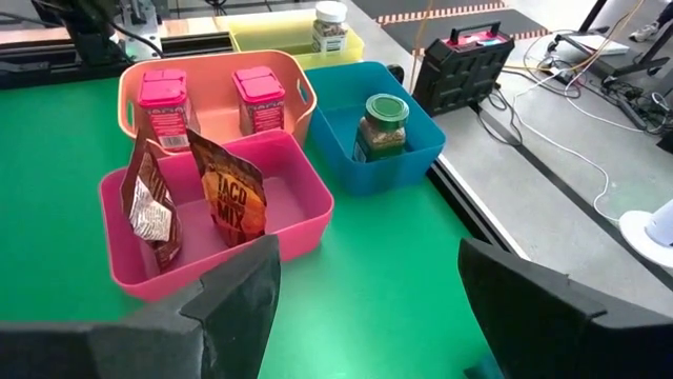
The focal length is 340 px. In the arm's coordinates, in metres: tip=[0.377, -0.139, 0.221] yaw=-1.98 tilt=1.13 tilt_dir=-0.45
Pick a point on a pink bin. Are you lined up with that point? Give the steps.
Pink bin: pixel (300, 199)
Where the gripper would land, going straight down: below the image
Gap right in the image ≈ -0.037 m
Gap up in the image ≈ 0.198 m
Image right, in the arm's axes = (cos(yaw), sin(yaw)) = (cos(-1.98), sin(-1.98)) = (-0.398, -0.917)
Image up, in the arm's axes = (-sin(yaw), cos(yaw)) = (0.917, -0.398)
Move = gap right * image right + gap up * image up = -0.037 * (-0.398, -0.917) + 0.198 * (0.917, -0.398) = (0.196, -0.045) m
New position = tip + move = (0.377, -0.139) + (0.196, -0.045) = (0.573, -0.184) m
Length of the move = sqrt(0.196^2 + (-0.045)^2) = 0.201 m
Lined up (within 0.02 m)? 0.201 >= 0.02, so no
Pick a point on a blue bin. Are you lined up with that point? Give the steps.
Blue bin: pixel (344, 83)
Where the gripper would land, going straight down: below the image
Gap right in the image ≈ 0.009 m
Gap up in the image ≈ 0.397 m
Image right, in the arm's axes = (cos(yaw), sin(yaw)) = (cos(-1.98), sin(-1.98)) = (-0.398, -0.917)
Image up, in the arm's axes = (-sin(yaw), cos(yaw)) = (0.917, -0.398)
Move = gap right * image right + gap up * image up = 0.009 * (-0.398, -0.917) + 0.397 * (0.917, -0.398) = (0.360, -0.166) m
New position = tip + move = (0.377, -0.139) + (0.360, -0.166) = (0.737, -0.305) m
Length of the move = sqrt(0.360^2 + (-0.166)^2) = 0.396 m
Lined up (within 0.02 m)? 0.396 >= 0.02, so no
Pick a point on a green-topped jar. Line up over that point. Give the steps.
Green-topped jar: pixel (382, 136)
Where the gripper would land, going straight down: below the image
Gap right in the image ≈ 0.044 m
Gap up in the image ≈ 0.226 m
Image right, in the arm's axes = (cos(yaw), sin(yaw)) = (cos(-1.98), sin(-1.98)) = (-0.398, -0.917)
Image up, in the arm's axes = (-sin(yaw), cos(yaw)) = (0.917, -0.398)
Move = gap right * image right + gap up * image up = 0.044 * (-0.398, -0.917) + 0.226 * (0.917, -0.398) = (0.190, -0.130) m
New position = tip + move = (0.377, -0.139) + (0.190, -0.130) = (0.567, -0.269) m
Length of the move = sqrt(0.190^2 + (-0.130)^2) = 0.230 m
Lined up before the move (within 0.02 m)? 0.230 >= 0.02, so no
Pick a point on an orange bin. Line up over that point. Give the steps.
Orange bin: pixel (208, 68)
Where the gripper would land, going straight down: below the image
Gap right in the image ≈ -0.171 m
Gap up in the image ≈ 0.356 m
Image right, in the arm's axes = (cos(yaw), sin(yaw)) = (cos(-1.98), sin(-1.98)) = (-0.398, -0.917)
Image up, in the arm's axes = (-sin(yaw), cos(yaw)) = (0.917, -0.398)
Move = gap right * image right + gap up * image up = -0.171 * (-0.398, -0.917) + 0.356 * (0.917, -0.398) = (0.395, 0.015) m
New position = tip + move = (0.377, -0.139) + (0.395, 0.015) = (0.772, -0.124) m
Length of the move = sqrt(0.395^2 + 0.015^2) = 0.395 m
Lined up before the move (within 0.02 m)? 0.395 >= 0.02, so no
